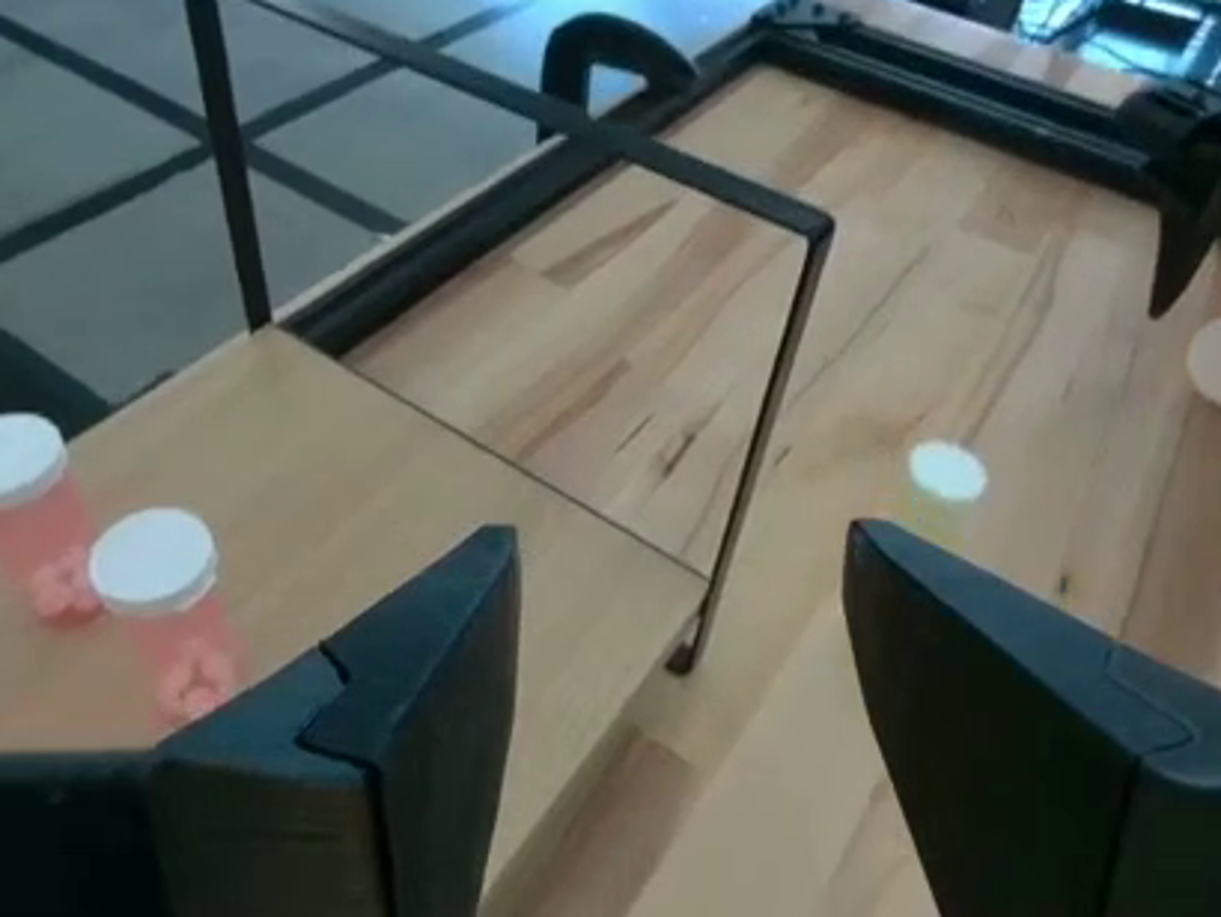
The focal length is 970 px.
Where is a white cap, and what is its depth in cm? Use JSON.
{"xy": [156, 558], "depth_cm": 21.7}
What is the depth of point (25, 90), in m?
2.17
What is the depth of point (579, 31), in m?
0.60
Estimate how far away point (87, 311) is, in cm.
166.6
